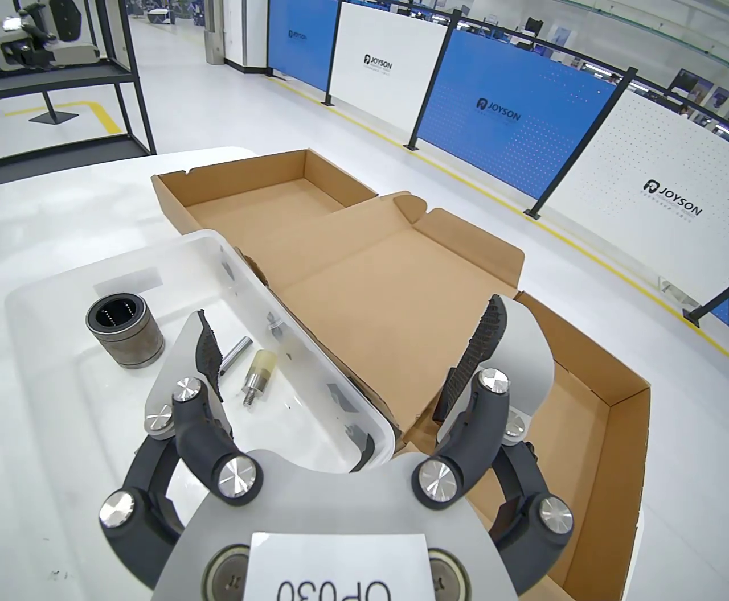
How much does the bearing measure along its longest side? Roughly is fine. Spell it out. Answer: eighty-one millimetres
